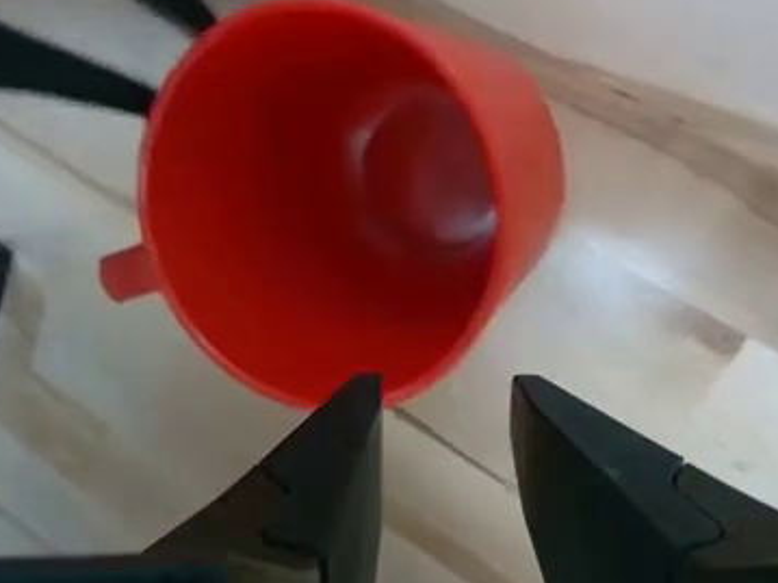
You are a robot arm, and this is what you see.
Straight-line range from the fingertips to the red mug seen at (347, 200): 123 millimeters.
